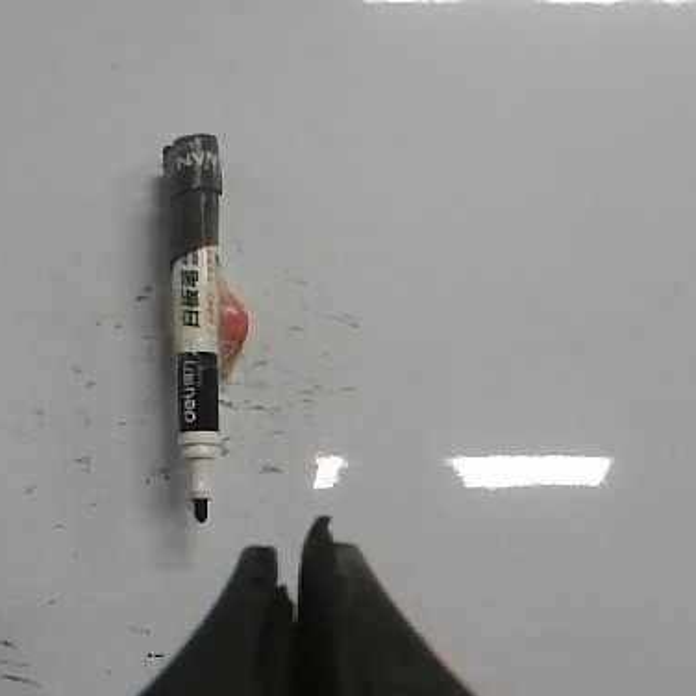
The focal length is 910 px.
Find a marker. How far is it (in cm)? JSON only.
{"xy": [189, 158], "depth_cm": 32.2}
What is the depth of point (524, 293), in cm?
35.4
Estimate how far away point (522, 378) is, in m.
0.35
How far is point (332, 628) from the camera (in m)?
0.10
